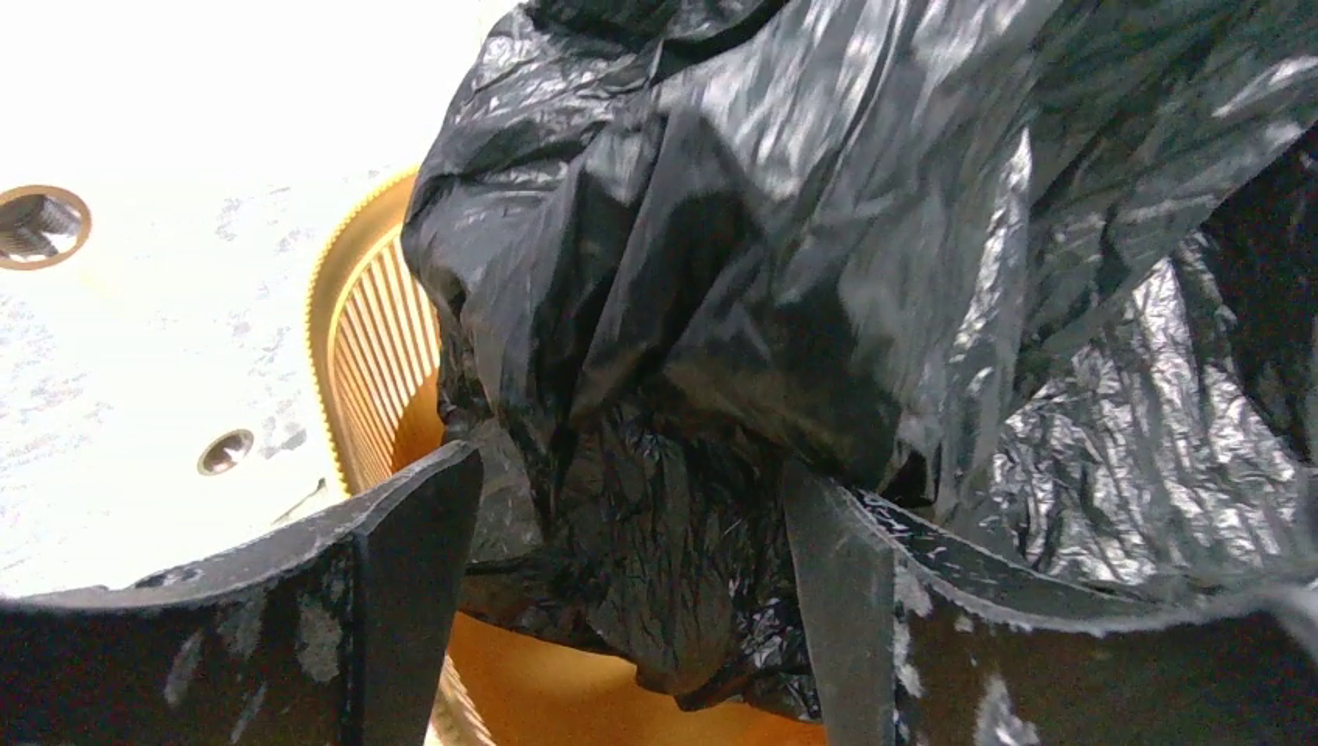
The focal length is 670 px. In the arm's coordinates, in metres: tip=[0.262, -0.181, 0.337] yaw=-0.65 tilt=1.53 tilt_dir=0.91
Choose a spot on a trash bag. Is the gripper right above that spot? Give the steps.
Trash bag: at (798, 224)
Spot straight below the gripper: (629, 456)
Gap right in the picture ≈ 0.017 m
Gap up in the picture ≈ 0.009 m
Picture right, in the arm's axes = (cos(yaw), sin(yaw)) = (cos(-0.65), sin(-0.65)) = (0.796, -0.605)
Picture up, in the arm's axes = (-sin(yaw), cos(yaw)) = (0.605, 0.796)
Move = gap right × picture right + gap up × picture up = 0.017 × (0.796, -0.605) + 0.009 × (0.605, 0.796) = (0.019, -0.003) m
New position = tip + move = (0.262, -0.181) + (0.019, -0.003) = (0.281, -0.184) m
Length of the move = √(0.019² + (-0.003)²) = 0.019 m
Lined up (within 0.02 m)? 0.019 < 0.02, so yes
